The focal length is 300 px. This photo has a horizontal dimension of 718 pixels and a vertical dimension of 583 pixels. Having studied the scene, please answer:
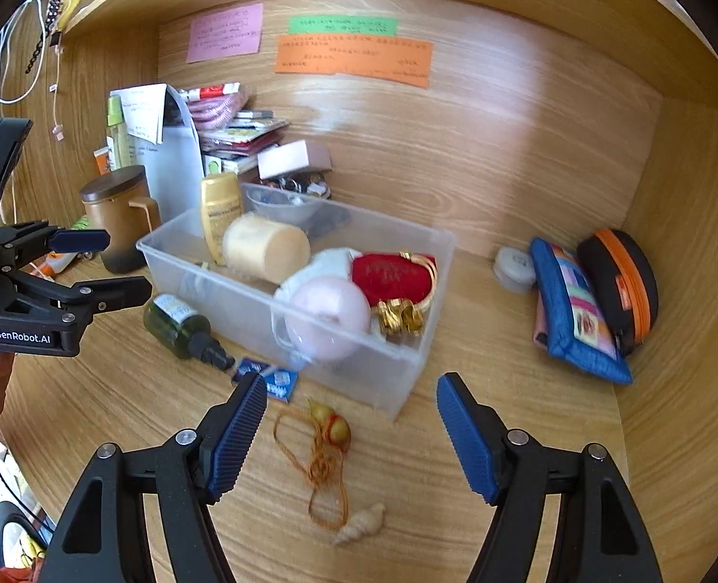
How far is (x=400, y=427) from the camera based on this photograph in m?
0.20

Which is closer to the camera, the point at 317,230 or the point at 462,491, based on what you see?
the point at 462,491

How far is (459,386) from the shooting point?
0.321 ft

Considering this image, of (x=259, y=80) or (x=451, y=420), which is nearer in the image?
(x=451, y=420)

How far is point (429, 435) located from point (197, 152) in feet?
1.23

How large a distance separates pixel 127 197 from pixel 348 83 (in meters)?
0.30

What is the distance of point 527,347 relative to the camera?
27.7 cm

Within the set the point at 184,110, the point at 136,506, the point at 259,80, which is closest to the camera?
the point at 136,506

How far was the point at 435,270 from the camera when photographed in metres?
0.24

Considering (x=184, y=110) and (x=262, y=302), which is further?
(x=184, y=110)

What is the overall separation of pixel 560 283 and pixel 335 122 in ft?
1.11

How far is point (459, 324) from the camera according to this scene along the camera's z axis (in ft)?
0.95

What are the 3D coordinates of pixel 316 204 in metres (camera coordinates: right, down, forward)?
(-0.045, -0.093, 0.304)

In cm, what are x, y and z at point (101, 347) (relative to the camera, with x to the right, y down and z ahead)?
(-24.6, 5.0, 20.1)

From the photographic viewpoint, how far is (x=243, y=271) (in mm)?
260

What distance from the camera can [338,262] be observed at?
0.861 ft

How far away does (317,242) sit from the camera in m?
0.34

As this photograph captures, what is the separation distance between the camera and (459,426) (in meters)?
0.09

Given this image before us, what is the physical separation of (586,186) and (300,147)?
1.211 feet

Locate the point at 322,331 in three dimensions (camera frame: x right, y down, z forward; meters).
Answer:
(-0.021, 0.023, 0.171)

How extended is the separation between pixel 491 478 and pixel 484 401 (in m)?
0.18

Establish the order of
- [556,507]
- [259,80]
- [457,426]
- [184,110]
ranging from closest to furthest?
[457,426] < [556,507] < [184,110] < [259,80]

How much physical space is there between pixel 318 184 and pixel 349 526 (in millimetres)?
366
